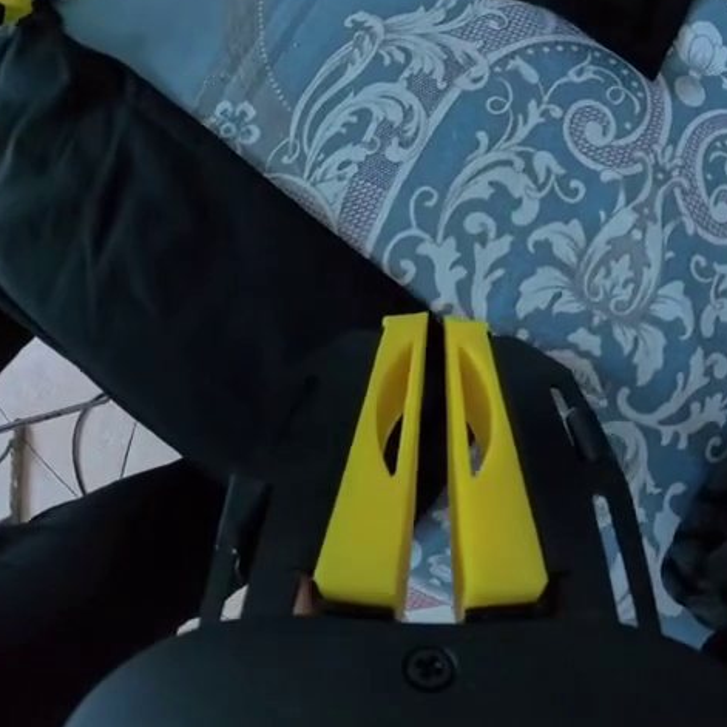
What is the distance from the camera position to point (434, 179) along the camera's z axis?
7.46 inches

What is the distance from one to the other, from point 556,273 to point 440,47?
132 mm

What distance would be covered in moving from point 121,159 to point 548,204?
0.810ft

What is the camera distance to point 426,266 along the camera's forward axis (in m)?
0.19

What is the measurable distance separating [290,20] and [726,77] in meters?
0.25

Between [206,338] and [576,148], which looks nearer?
[576,148]

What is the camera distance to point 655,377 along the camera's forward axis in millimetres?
172

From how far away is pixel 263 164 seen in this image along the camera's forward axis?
0.21 m

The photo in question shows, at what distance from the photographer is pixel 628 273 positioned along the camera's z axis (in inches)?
6.73

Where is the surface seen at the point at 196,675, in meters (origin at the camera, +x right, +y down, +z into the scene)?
(-0.023, 0.041, 0.047)

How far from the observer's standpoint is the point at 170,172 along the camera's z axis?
220 mm

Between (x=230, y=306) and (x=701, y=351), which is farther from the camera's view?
(x=230, y=306)

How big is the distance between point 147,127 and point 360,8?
0.469ft

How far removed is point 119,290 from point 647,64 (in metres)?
0.32

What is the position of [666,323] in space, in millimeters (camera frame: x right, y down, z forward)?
(140, -17, 168)

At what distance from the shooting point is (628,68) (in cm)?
15.9

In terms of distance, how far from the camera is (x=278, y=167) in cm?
20.9

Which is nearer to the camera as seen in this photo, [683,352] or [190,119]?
[683,352]

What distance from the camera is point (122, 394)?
244 millimetres

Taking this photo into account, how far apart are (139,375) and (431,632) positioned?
0.767 feet

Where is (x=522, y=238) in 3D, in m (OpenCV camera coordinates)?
(0.072, -0.057, 0.182)
